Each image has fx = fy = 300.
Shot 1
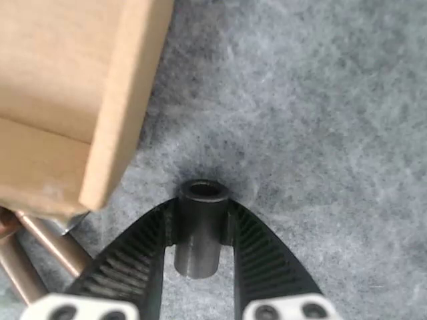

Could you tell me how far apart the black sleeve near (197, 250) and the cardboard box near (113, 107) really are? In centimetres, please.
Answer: ~6.5 centimeters
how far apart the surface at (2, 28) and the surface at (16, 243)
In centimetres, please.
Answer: ~8.0 centimeters
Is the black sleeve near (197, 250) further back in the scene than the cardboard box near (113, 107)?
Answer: yep
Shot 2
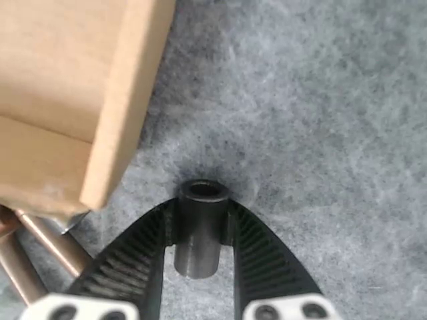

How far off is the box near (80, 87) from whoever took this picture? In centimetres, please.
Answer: ~10.5 centimeters
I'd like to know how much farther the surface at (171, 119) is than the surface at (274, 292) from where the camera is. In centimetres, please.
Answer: ~2.9 centimeters
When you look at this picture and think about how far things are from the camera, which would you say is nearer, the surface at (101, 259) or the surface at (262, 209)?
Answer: the surface at (101, 259)
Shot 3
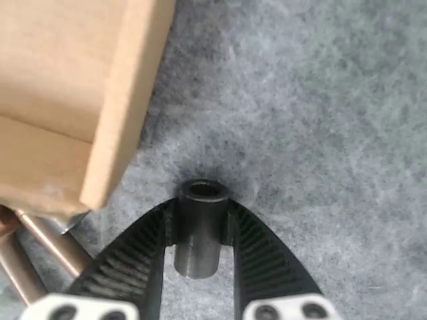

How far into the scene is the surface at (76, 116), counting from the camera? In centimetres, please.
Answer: ~10.8 centimeters
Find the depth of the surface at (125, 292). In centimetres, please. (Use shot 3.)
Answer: ~7.8 centimeters
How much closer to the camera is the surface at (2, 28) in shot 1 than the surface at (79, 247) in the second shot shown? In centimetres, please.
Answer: 2.1 centimeters
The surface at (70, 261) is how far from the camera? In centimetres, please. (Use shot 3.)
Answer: ~11.7 centimeters
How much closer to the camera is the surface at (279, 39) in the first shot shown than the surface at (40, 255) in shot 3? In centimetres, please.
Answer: 2.6 centimeters
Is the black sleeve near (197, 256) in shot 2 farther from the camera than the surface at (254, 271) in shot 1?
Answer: yep
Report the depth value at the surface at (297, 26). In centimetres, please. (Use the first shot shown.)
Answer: ~10.1 centimeters
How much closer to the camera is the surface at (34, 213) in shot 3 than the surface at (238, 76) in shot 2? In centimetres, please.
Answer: 2.8 centimeters
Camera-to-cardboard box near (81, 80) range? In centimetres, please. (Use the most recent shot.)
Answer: ~10.4 centimeters
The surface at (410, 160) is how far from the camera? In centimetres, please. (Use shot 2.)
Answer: ~11.6 centimeters
